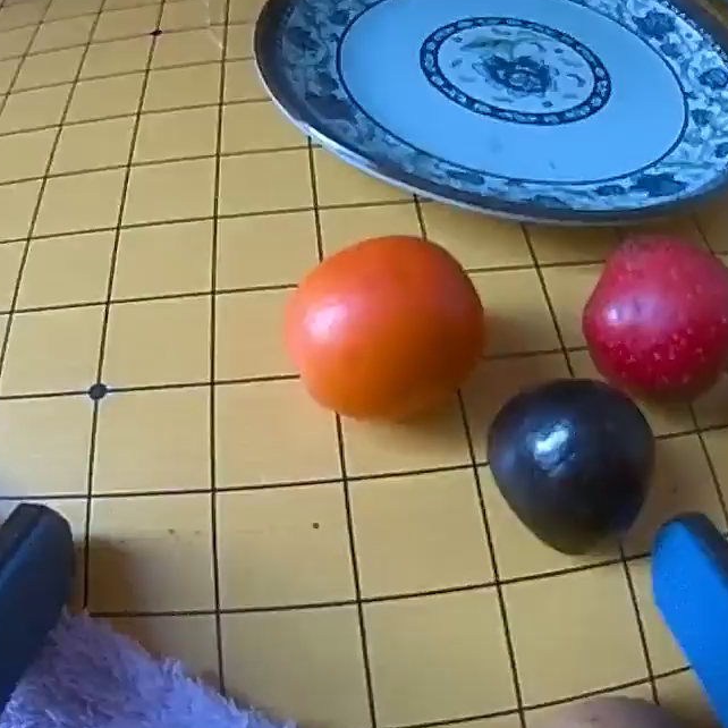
> In a selfie-style mirrored version of this photo, is the empty blue-patterned plate at x=709, y=134 on the right side?
no
> Which border of the frame, left or right, lies furthest from the dark plum?
left
> Imagine arms parked at each side of the frame. Which arm, left or right, would need to stretch less to reach the dark plum?
right
